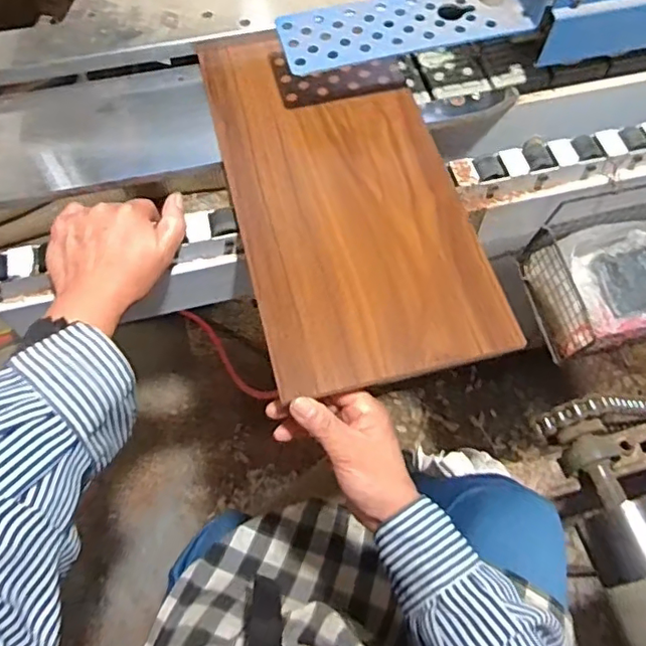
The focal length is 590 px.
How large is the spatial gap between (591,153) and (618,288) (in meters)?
0.171

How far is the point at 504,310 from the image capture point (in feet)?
1.503

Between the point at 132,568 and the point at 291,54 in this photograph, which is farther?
the point at 132,568

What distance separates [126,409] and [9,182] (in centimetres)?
25.3

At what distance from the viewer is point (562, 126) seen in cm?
75.2

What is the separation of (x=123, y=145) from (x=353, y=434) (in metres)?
0.376

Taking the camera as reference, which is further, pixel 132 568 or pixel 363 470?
pixel 132 568

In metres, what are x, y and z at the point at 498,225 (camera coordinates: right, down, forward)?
(0.178, -0.098, 0.594)

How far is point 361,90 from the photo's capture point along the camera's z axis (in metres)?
0.573

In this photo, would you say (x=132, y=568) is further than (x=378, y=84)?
Yes

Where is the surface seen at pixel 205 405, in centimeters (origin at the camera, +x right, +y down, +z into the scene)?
(-27.8, 19.5, 139.1)

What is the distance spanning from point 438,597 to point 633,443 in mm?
422

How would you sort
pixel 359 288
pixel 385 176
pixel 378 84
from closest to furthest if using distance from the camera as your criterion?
1. pixel 359 288
2. pixel 385 176
3. pixel 378 84

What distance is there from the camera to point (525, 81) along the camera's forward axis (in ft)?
1.960

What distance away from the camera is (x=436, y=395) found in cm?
144.9

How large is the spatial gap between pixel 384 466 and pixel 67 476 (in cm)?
22.2

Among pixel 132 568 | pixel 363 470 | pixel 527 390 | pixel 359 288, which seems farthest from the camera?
pixel 527 390

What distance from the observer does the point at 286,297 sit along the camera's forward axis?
0.462m

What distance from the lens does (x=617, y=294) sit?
2.134 feet

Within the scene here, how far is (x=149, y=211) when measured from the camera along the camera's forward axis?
1.631ft

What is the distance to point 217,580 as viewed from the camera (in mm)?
688

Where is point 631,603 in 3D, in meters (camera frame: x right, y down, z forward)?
(0.324, 0.294, 0.615)

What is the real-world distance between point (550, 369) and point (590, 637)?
575mm
